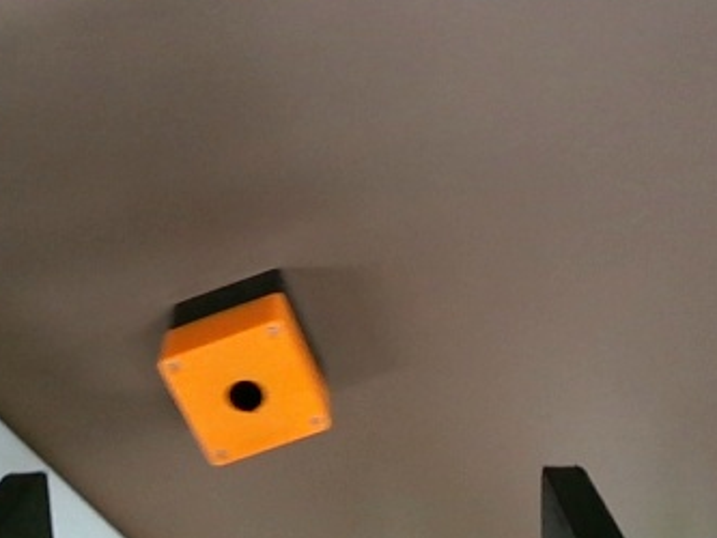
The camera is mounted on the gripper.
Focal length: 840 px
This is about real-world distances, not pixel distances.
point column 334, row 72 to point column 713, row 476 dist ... 40.1 cm
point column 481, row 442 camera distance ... 58.0 cm
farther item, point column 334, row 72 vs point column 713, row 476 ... Point column 713, row 476
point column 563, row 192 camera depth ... 49.8 cm
